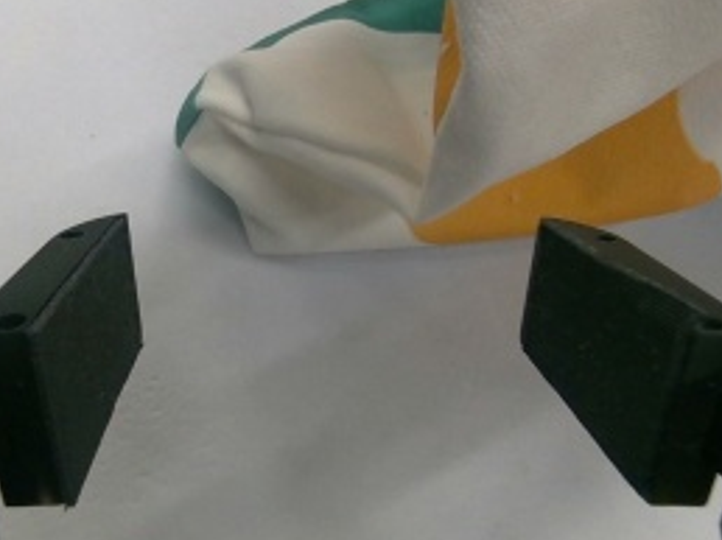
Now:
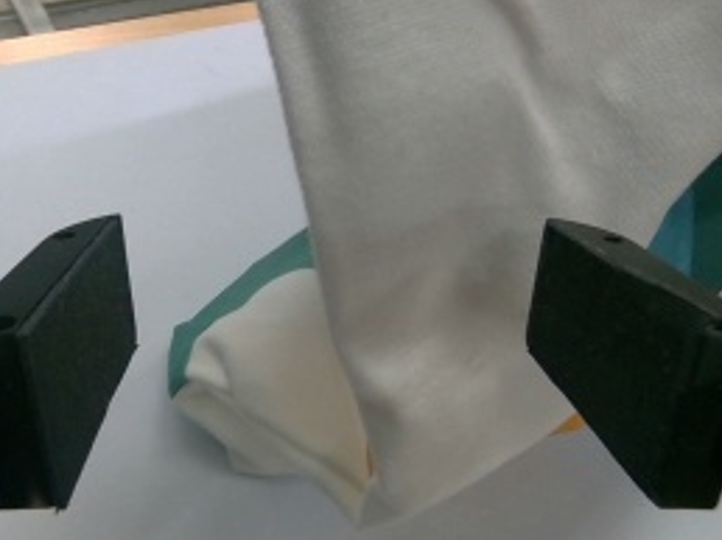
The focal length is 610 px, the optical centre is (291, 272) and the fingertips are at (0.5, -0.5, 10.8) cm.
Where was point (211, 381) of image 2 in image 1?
[227, 111]
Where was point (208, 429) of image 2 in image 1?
[222, 186]
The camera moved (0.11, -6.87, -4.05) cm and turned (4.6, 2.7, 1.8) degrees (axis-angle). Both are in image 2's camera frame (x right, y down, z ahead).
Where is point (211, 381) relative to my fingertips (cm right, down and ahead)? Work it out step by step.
Same point in image 1: (227, 111)
Lens distortion: small
With the camera's turn undone = (227, 111) rotated by (-4.6, -2.7, -1.8) degrees = (195, 164)
Parallax in y = 164 - 381 = -217 px
Pixels from centre = 164 - 272 = -108 px
Depth = (focal length * move down - pixels from centre * move ahead) / parallax = (610 * (-6.87) - (-108) * (-4.05)) / (-217) = (-4190.7 - 437.4) / (-217) = -4628.1 / (-217) = 21.3 cm
Right of the camera = (x - centre x) * depth / focal length = (211 - 291) * 21.3 / 610 = -2.8 cm
Down from the camera = (y - centre y) * depth / focal length = (381 - 272) * 21.3 / 610 = 3.8 cm
From the fingertips = (right, down, depth) - fingertips = (-2.8, 3.8, 21.3) - (0.5, -0.5, 10.8) = (-3.3, 4.3, 10.5) cm
Between the fingers? no
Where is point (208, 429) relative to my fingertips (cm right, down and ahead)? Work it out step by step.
Same point in image 1: (222, 186)
Lens distortion: small
With the camera's turn undone = (222, 186) rotated by (-4.6, -2.7, -1.8) degrees = (191, 238)
Parallax in y = 238 - 429 = -191 px
Pixels from centre = 238 - 272 = -34 px
Depth = (focal length * move down - pixels from centre * move ahead) / parallax = (610 * (-6.87) - (-34) * (-4.05)) / (-191) = (-4190.7 - 137.7) / (-191) = -4328.4 / (-191) = 22.7 cm
Right of the camera = (x - centre x) * depth / focal length = (208 - 291) * 22.7 / 610 = -3.1 cm
Down from the camera = (y - centre y) * depth / focal length = (429 - 272) * 22.7 / 610 = 5.8 cm
From the fingertips = (right, down, depth) - fingertips = (-3.1, 5.8, 22.7) - (0.5, -0.5, 10.8) = (-3.6, 6.3, 11.9) cm
Between the fingers? no
